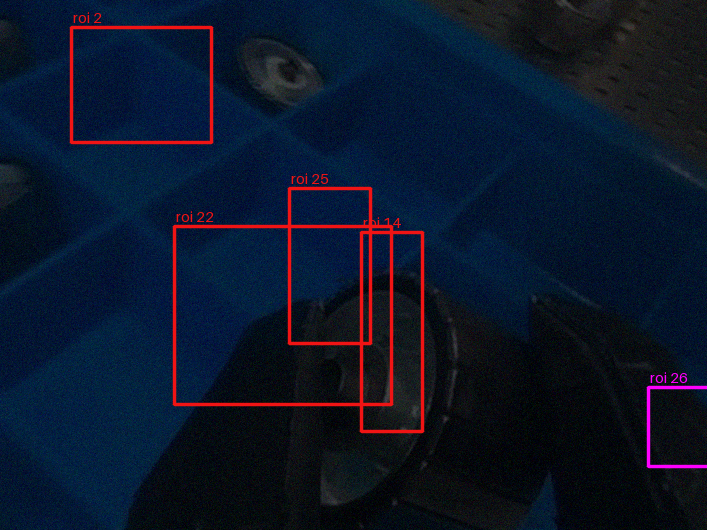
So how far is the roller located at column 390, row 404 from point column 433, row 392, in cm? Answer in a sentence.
The distance separating the roller located at column 390, row 404 and point column 433, row 392 is roughly 0.6 cm.
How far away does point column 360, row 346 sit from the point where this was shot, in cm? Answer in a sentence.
Point column 360, row 346 has a depth from the camera of 9.4 cm.
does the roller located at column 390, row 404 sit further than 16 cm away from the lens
No
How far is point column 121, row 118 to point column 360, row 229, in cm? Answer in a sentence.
The distance from point column 121, row 118 to point column 360, row 229 is 9.2 cm.
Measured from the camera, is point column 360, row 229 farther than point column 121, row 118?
No
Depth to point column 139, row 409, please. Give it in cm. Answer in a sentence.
From the lens, point column 139, row 409 is about 18.4 cm away.
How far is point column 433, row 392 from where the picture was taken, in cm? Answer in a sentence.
The distance between the lens and point column 433, row 392 is 8.6 cm.
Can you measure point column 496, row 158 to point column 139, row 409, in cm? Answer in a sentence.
Measured in 3D, the distance from point column 496, row 158 to point column 139, row 409 is 13.0 cm.
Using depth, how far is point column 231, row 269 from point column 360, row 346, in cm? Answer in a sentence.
The 3D distance between point column 231, row 269 and point column 360, row 346 comes to 12.9 cm.
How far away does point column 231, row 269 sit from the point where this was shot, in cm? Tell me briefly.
Point column 231, row 269 sits 21.8 cm from the camera.
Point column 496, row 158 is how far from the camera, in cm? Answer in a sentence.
The camera sees point column 496, row 158 at a depth of 23.6 cm.
